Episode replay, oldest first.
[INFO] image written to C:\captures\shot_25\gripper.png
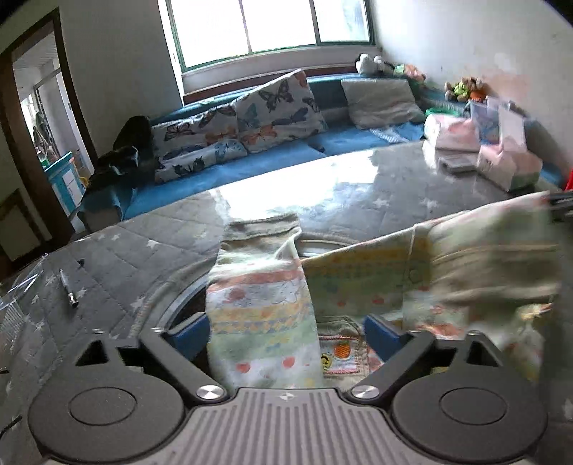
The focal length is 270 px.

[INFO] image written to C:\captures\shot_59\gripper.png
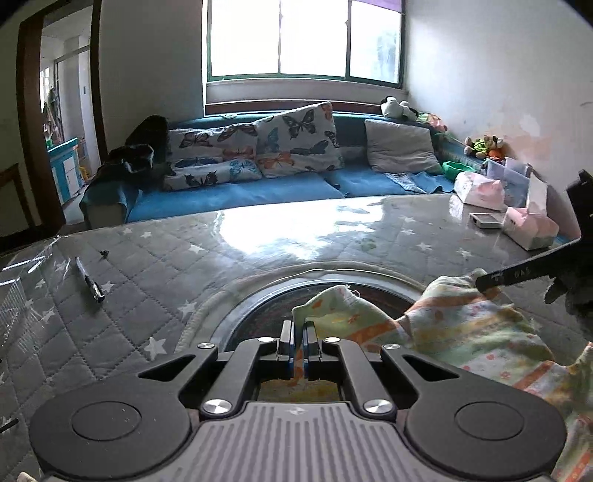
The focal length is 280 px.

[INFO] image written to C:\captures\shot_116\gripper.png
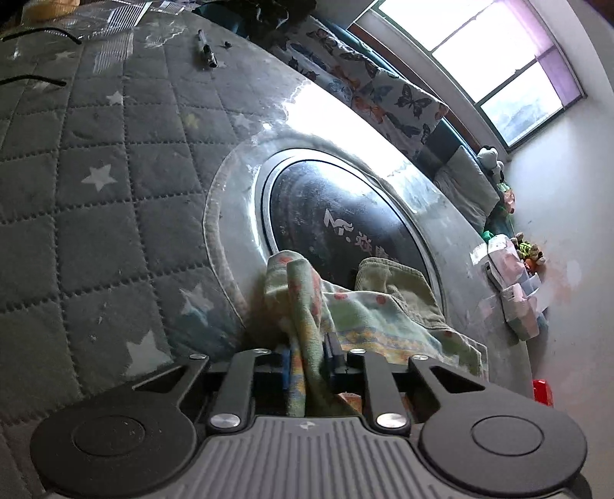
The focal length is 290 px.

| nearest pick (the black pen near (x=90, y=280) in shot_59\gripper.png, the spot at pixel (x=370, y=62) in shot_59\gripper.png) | the black pen near (x=90, y=280) in shot_59\gripper.png |
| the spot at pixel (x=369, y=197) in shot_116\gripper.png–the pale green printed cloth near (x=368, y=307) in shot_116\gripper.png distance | 19.4 cm |
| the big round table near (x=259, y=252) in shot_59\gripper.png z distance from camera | 37.1 cm |
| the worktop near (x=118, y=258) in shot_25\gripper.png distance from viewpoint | 35.3 cm |
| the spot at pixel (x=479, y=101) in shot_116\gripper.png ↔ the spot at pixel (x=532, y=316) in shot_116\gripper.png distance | 268.3 cm |
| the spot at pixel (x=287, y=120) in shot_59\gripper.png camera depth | 163.9 cm |
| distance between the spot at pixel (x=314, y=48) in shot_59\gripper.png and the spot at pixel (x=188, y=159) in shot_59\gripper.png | 179.3 cm |
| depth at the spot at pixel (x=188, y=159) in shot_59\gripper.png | 152.1 cm |
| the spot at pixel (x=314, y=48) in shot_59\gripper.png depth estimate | 212.4 cm |
